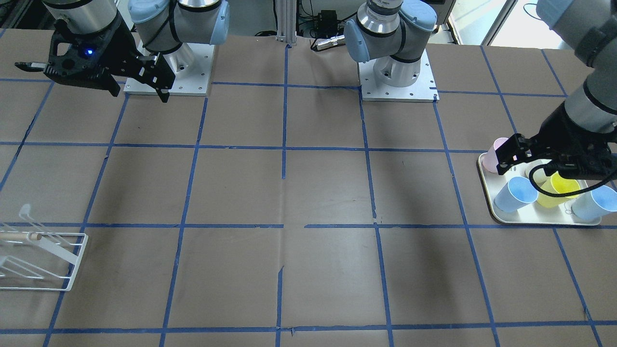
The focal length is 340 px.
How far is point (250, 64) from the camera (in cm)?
113.7
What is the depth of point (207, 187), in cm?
90.0
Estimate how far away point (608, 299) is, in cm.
79.9
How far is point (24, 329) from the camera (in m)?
0.71
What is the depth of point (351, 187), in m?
0.91
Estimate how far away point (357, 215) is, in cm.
87.7
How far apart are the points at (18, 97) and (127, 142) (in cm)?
40.4
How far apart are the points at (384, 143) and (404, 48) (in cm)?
27.7
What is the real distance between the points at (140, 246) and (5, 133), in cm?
55.1
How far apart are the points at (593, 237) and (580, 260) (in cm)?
8.3
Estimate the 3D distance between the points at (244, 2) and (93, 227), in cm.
203.2
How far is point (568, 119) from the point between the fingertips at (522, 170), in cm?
16.7
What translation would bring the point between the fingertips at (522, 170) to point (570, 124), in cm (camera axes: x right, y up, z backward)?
-2.9, 6.4, 15.5
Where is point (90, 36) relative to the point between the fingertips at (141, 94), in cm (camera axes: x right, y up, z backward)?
1.7, 3.6, 16.8
